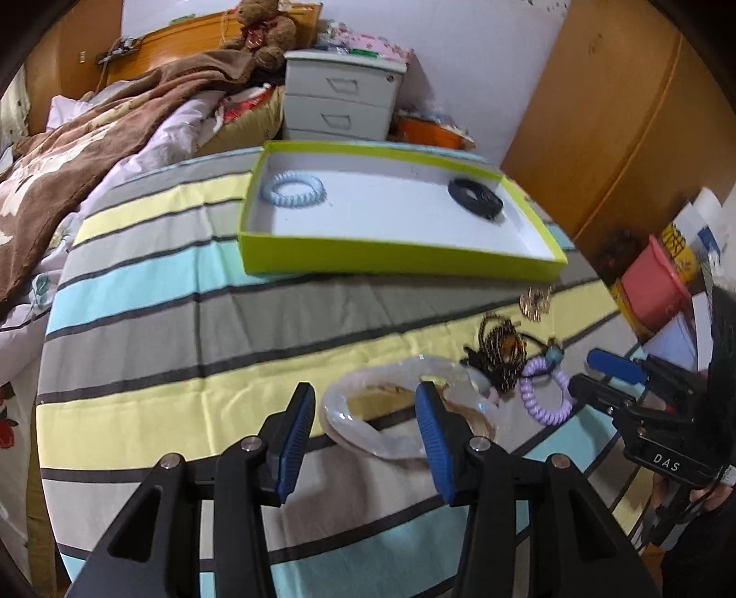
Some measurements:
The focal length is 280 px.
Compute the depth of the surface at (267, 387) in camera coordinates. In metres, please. I'd estimate 0.140 metres.
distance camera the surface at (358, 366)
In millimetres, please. 158 millimetres or so.
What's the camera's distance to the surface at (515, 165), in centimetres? Looks like 105.1 centimetres.
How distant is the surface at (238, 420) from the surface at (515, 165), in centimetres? My estimate is 142.6 centimetres.
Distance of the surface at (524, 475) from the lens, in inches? It's 2.6 inches away.
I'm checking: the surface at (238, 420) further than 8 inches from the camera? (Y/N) N
